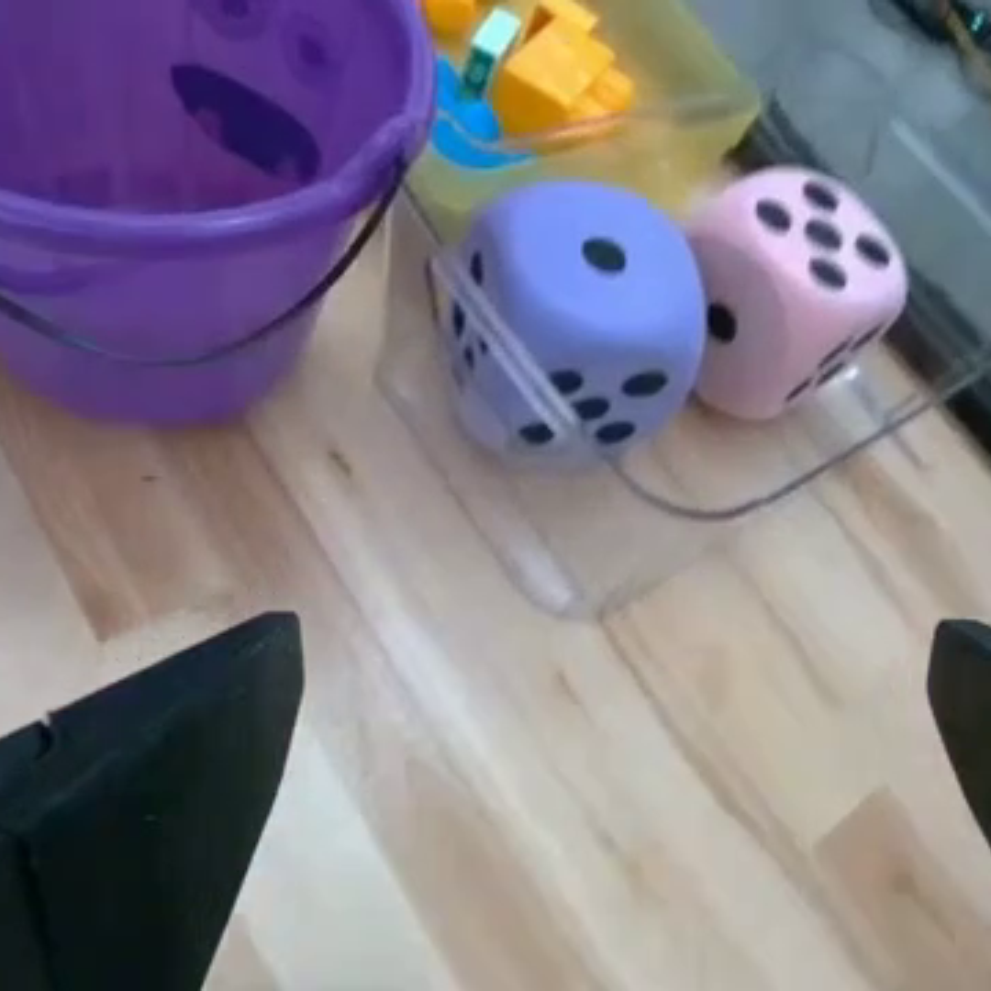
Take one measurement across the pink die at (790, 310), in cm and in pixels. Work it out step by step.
True size ≈ 8.9 cm
Edges: (708, 201), (836, 371)
Size in pixels = √((836 − 708)² + (371 − 201)²) = 213 px
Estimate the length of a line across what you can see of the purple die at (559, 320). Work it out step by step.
True size ≈ 9.0 cm
Edges: (444, 320), (697, 320)
Size in pixels = 697 − 444 = 253 px
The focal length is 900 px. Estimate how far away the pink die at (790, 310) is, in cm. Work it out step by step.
Distance from the camera = focal length × true size / size in pixels = 900 × 8.9 / 213 = 37.6 cm
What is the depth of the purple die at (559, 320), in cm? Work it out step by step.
Distance from the camera = focal length × true size / size in pixels = 900 × 9.0 / 253 = 32.0 cm
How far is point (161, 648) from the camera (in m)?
0.29
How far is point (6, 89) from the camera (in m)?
0.29
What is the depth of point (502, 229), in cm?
31.5
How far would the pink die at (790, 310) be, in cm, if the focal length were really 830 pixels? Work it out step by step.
Distance from the camera = focal length × true size / size in pixels = 830 × 8.9 / 213 = 34.7 cm
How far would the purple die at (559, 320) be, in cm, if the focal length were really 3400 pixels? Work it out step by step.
Distance from the camera = focal length × true size / size in pixels = 3400 × 9.0 / 253 = 120.9 cm
